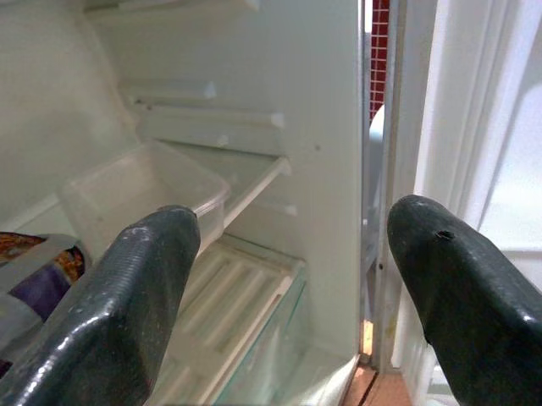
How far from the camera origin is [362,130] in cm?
32.4

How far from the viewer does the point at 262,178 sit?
1.307ft

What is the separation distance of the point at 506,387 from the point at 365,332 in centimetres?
54.0

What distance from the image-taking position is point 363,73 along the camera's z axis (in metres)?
0.285

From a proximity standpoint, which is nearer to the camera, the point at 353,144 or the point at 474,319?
the point at 474,319

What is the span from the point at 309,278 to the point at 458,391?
0.452 meters

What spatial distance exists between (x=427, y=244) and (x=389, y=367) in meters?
0.614

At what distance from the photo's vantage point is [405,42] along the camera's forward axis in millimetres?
263

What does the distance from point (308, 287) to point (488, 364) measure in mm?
479

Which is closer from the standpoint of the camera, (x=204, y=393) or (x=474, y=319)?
(x=474, y=319)

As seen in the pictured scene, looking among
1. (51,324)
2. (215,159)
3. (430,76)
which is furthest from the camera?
(215,159)

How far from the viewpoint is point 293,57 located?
31.0cm

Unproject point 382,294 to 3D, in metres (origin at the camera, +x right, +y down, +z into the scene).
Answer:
(0.149, 0.126, 0.474)

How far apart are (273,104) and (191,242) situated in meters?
0.280

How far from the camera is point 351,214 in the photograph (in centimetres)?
40.1

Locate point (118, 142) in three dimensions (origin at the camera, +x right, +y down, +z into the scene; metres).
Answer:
(-0.219, -0.086, 0.483)

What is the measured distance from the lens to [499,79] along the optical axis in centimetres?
23.7

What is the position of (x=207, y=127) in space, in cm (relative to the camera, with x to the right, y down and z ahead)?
(-7.8, -9.0, 40.8)

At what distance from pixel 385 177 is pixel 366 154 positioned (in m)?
0.033

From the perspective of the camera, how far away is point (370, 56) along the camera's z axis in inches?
10.90

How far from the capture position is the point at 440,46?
0.806 feet

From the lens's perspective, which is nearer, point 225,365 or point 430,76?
point 430,76

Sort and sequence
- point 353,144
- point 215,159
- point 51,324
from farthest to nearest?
point 215,159 → point 353,144 → point 51,324
